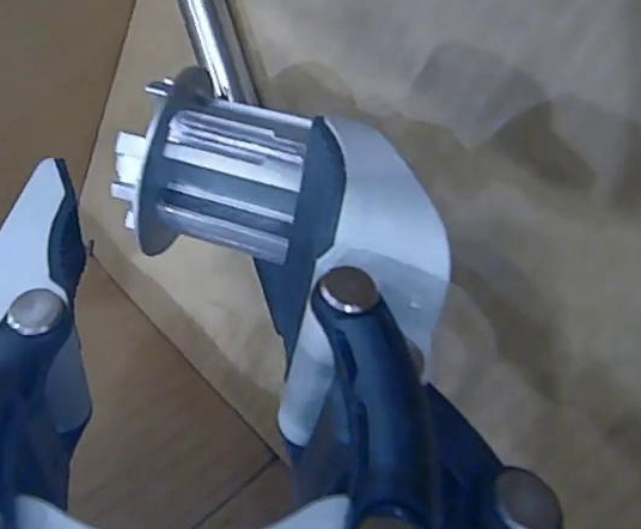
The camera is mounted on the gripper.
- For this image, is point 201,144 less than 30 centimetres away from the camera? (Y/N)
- Y
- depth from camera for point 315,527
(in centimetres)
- I'd say 7.2 centimetres.
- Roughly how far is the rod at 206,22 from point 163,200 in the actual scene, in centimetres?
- I get 7.0 centimetres.
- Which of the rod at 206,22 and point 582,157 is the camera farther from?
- I'd go with the rod at 206,22.
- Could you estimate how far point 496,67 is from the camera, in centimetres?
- Depth: 15.4 centimetres.
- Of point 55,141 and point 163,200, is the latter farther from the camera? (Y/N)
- N
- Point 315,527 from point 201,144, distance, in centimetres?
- 9.8 centimetres or so.
